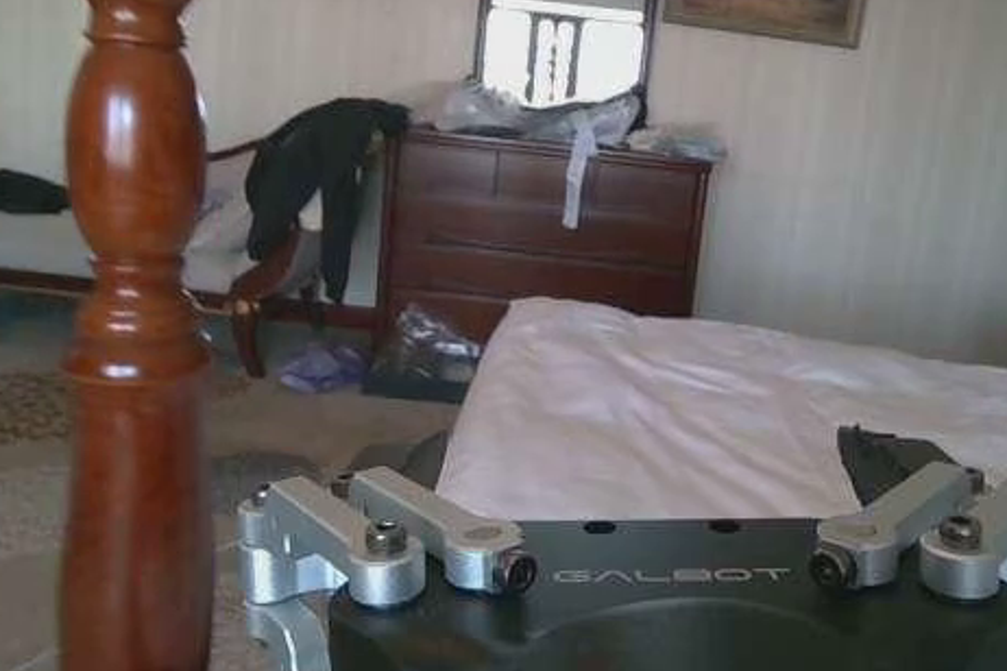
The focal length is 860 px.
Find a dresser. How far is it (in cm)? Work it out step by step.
Position in the image: (543, 227)
Endpoints: (382, 231), (699, 258)
Span in pixels = √((699 − 382)² + (258 − 231)²) = 318 px
Physical span ≈ 116.6 cm
Distance = focal length × physical span ÷ span in pixels = 860 × 116.6 ÷ 318 = 315.3 cm
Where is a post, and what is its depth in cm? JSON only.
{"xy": [131, 238], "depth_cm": 53.5}
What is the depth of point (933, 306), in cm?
373.3
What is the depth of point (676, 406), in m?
1.224
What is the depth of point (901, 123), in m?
3.610
